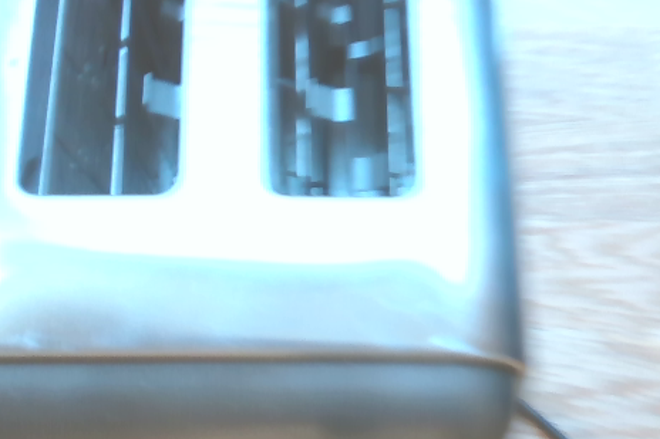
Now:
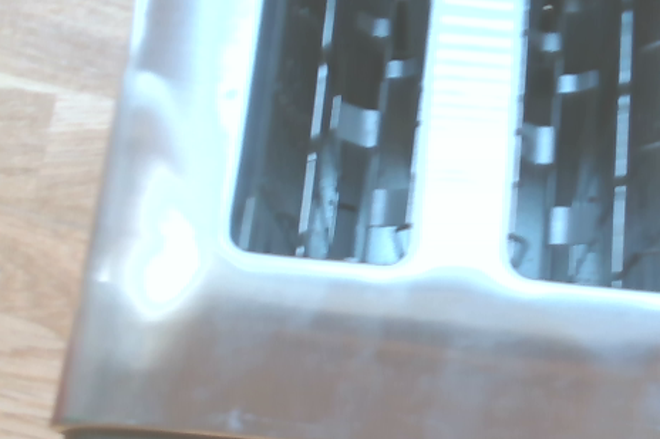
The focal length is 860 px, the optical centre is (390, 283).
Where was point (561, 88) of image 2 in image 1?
[352, 54]
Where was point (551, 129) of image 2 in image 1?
[348, 91]
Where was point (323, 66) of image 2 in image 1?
[123, 45]
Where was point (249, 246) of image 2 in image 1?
[45, 193]
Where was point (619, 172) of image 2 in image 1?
[394, 116]
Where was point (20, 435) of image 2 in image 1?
out of view
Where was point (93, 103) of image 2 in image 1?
out of view
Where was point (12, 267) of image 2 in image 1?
out of view
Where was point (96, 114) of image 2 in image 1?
out of view
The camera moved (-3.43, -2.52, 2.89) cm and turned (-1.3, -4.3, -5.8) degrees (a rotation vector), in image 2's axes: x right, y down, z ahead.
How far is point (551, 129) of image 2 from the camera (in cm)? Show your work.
Same point in image 1: (348, 91)
Lens distortion: small
Without the rotation = (348, 91) rotated by (1.3, 4.3, 5.8) degrees = (433, 70)
Shift in x = 433 - 551 = -118 px
Pixels from centre = 433 - 390 = 43 px
Depth = (focal length * move right - pixels from centre * move ahead) / shift = (860 * (-3.43) - 43 * 2.89) / (-118) = (-2949.8 - 124.27) / (-118) = -3074.07 / (-118) = 26.1 cm
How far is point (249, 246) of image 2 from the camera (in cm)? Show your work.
Same point in image 1: (45, 193)
Lens distortion: small
Without the rotation = (45, 193) rotated by (1.3, 4.3, 5.8) degrees = (128, 145)
Shift in x = 128 - 249 = -121 px
Pixels from centre = 128 - 390 = -262 px
Depth = (focal length * move right - pixels from centre * move ahead) / shift = (860 * (-3.43) - (-262) * 2.89) / (-121) = (-2949.8 - (-757.18)) / (-121) = -2192.62 / (-121) = 18.1 cm
